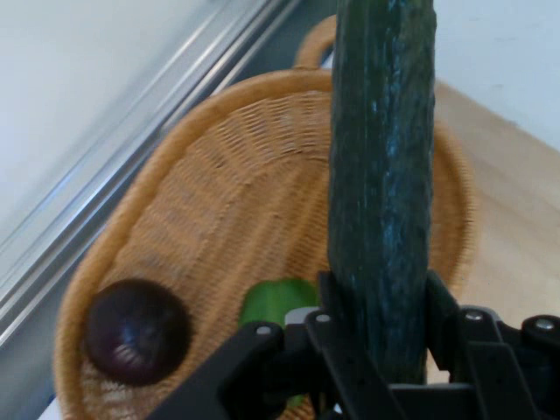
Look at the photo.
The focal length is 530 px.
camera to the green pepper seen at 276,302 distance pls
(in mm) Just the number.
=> 382
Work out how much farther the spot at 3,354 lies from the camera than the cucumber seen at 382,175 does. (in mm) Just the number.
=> 415
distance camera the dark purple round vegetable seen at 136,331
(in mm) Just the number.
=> 384
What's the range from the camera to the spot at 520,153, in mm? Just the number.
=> 462
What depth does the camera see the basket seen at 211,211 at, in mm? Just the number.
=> 490
